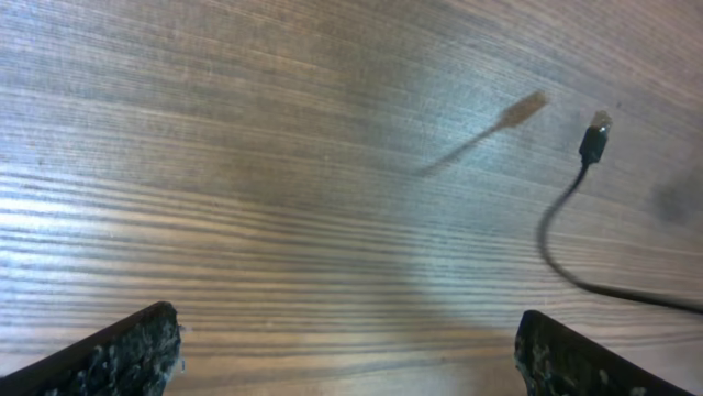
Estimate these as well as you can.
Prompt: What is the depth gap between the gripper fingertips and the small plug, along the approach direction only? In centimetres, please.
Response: around 18 cm

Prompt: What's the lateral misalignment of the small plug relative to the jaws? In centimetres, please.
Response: right 18 cm

